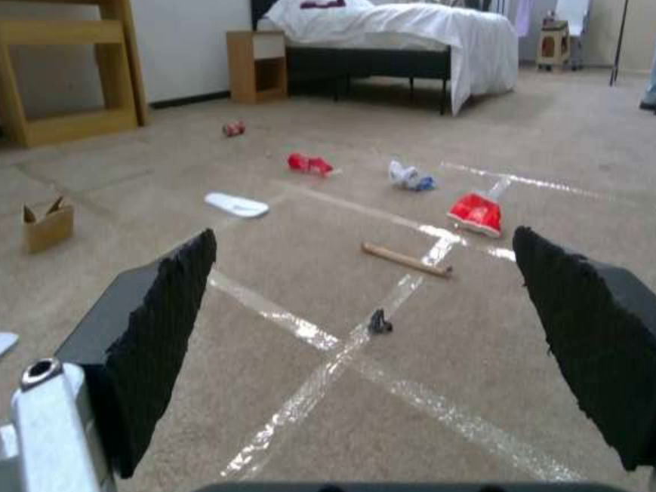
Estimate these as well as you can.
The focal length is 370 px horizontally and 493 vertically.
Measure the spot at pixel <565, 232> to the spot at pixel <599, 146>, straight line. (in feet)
Roughly 3.7 feet.

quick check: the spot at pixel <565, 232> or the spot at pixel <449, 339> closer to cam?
The spot at pixel <449, 339>.

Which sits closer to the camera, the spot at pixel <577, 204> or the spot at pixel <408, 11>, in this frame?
The spot at pixel <577, 204>.

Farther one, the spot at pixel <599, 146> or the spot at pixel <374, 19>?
The spot at pixel <374, 19>.

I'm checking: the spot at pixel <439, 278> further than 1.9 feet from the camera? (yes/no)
Yes.

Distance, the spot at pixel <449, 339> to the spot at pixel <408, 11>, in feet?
Roughly 7.9 feet.

